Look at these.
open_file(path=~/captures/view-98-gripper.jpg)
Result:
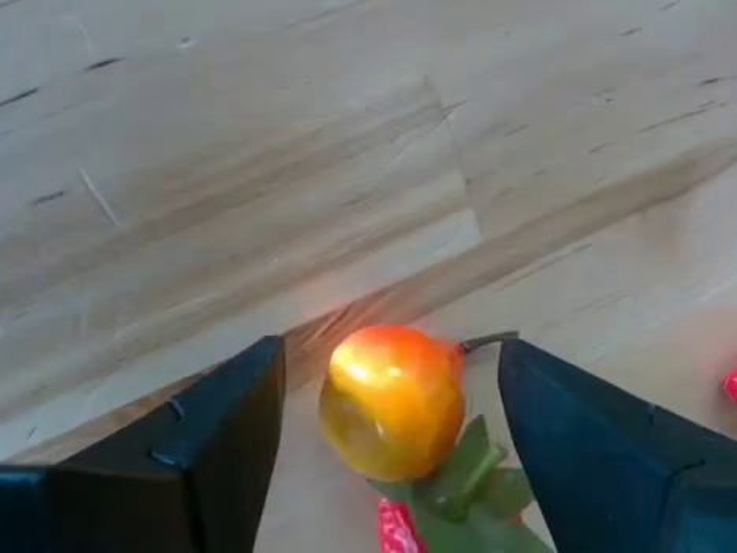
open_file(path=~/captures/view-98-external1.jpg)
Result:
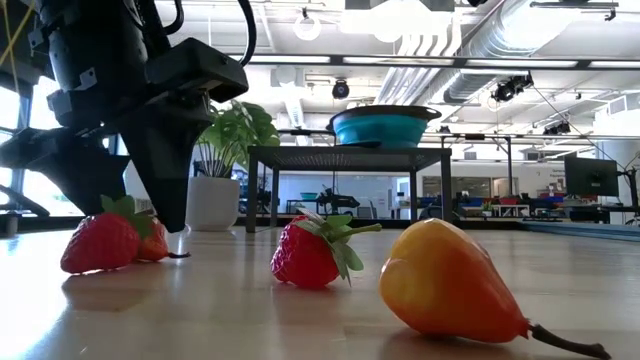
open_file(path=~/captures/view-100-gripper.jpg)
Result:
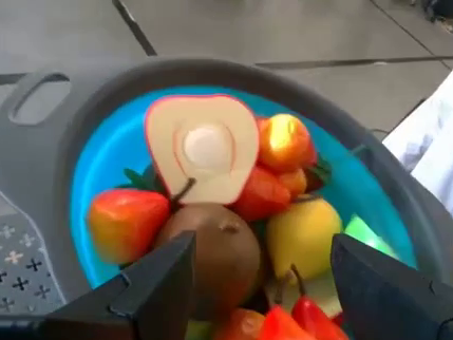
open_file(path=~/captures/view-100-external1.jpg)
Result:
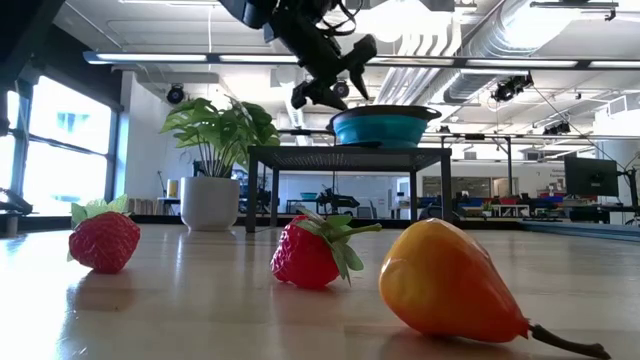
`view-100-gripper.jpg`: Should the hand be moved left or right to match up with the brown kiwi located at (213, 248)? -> left
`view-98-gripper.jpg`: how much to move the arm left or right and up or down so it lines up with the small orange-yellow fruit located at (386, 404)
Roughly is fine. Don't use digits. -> left by two millimetres; down by one millimetre
